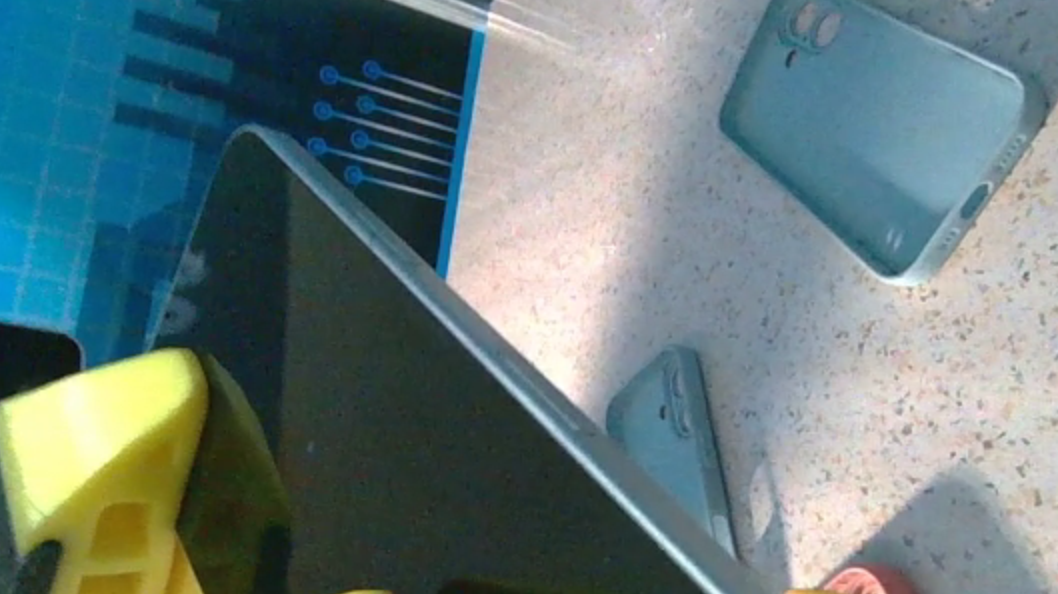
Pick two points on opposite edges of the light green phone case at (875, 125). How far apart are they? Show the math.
True size ~ 7.6 cm
Endpoints: (827, 226), (921, 30)
Size in the image = sqrt((921 - 827)**2 + (226 - 30)**2) = 217 px
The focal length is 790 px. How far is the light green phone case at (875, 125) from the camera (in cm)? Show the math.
Distance = focal length * true size / size in the image = 790 * 7.6 / 217 = 27.7 cm
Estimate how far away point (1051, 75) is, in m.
0.230
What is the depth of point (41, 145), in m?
0.661
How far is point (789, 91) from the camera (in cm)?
33.6
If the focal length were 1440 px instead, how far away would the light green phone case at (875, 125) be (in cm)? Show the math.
Distance = focal length * true size / size in the image = 1440 * 7.6 / 217 = 50.4 cm
